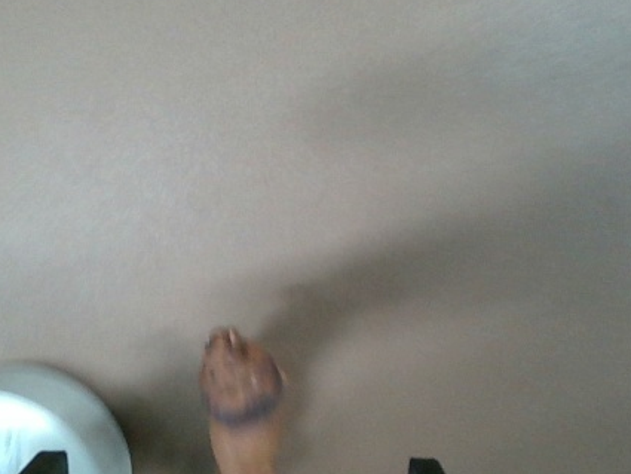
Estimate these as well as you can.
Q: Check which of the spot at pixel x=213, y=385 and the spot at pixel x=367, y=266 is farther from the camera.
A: spot at pixel x=367, y=266
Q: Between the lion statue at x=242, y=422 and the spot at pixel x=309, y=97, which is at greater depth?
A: spot at pixel x=309, y=97
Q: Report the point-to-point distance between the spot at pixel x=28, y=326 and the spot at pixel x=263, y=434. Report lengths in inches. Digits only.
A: 5.4
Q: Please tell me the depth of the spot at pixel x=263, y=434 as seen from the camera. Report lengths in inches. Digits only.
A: 8.6
